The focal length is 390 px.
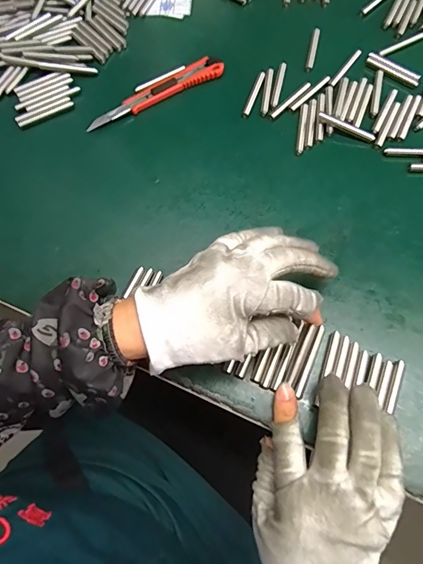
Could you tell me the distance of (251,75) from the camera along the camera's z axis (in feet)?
1.31

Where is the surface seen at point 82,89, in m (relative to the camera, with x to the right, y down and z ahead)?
(-0.138, -0.209, 0.413)

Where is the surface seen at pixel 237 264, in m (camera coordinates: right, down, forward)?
(0.018, -0.012, 0.258)

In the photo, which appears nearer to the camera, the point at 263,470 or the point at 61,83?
the point at 263,470

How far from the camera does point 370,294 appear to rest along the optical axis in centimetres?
31.5

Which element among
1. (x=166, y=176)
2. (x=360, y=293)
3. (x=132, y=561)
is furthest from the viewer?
(x=166, y=176)

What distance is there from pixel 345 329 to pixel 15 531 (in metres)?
0.25

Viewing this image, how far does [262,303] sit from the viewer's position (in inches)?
9.68

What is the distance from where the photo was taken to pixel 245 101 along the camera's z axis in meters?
0.39

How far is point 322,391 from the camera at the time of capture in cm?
27.0

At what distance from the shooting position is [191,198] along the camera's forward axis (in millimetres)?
358

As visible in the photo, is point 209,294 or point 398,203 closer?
point 209,294

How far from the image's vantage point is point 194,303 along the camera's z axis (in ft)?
0.79

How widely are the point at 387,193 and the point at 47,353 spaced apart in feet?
1.01

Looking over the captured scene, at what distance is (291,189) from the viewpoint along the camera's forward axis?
35.1 centimetres

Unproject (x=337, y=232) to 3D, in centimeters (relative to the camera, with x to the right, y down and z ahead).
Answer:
(11.1, -4.4, 33.4)

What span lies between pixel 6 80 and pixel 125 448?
431 mm

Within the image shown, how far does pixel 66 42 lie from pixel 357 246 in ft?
1.29

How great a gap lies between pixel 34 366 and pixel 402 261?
28.8 cm

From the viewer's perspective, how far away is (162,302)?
9.72 inches

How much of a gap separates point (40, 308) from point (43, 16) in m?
0.39

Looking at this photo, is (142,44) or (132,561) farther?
(142,44)

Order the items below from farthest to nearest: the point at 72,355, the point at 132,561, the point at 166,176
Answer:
the point at 166,176, the point at 132,561, the point at 72,355
